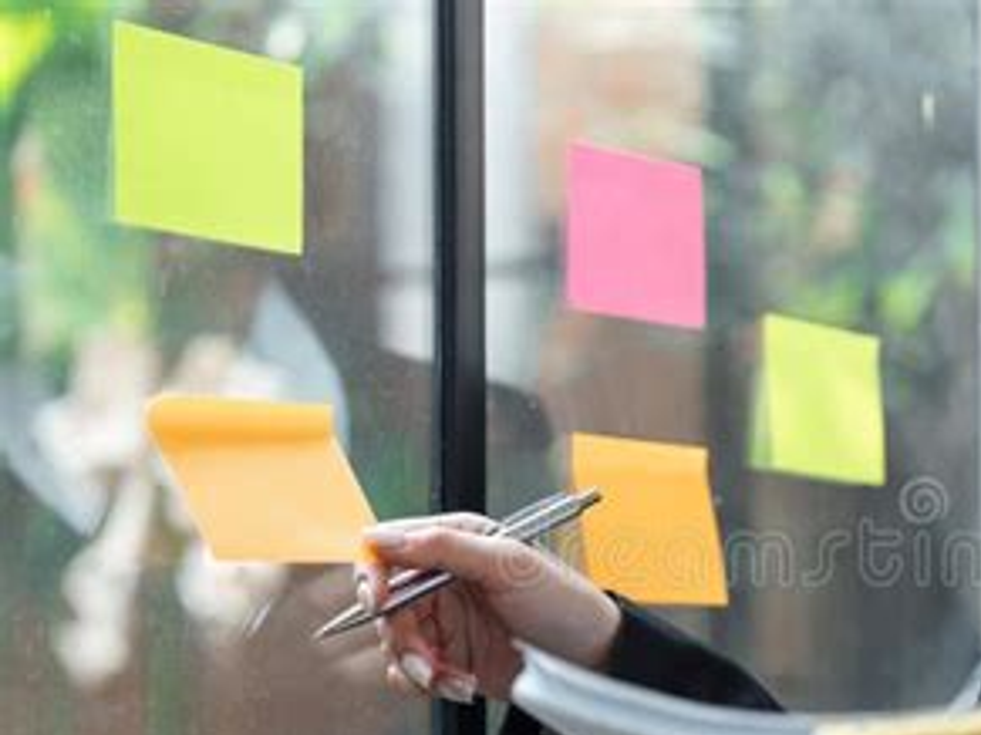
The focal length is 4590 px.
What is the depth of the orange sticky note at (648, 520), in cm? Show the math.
Edge pixels: (647, 439), (647, 604)
Actual size ≈ 7.1 cm
Size in pixels = 604 − 439 = 165 px
Depth = focal length × actual size / size in pixels = 4590 × 7.1 / 165 = 197.5 cm
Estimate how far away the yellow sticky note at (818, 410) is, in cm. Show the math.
Edge pixels: (819, 322), (819, 481)
Actual size ≈ 7.2 cm
Size in pixels = 481 − 322 = 159 px
Depth = focal length × actual size / size in pixels = 4590 × 7.2 / 159 = 207.8 cm
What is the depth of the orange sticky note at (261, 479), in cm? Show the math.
Edge pixels: (149, 402), (363, 561)
Actual size ≈ 10.6 cm
Size in pixels = √((363 − 149)² + (561 − 402)²) = 267 px
Depth = focal length × actual size / size in pixels = 4590 × 10.6 / 267 = 182.2 cm
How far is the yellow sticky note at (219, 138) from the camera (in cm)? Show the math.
Edge pixels: (204, 41), (204, 240)
Actual size ≈ 7.9 cm
Size in pixels = 240 − 41 = 199 px
Depth = focal length × actual size / size in pixels = 4590 × 7.9 / 199 = 182.2 cm
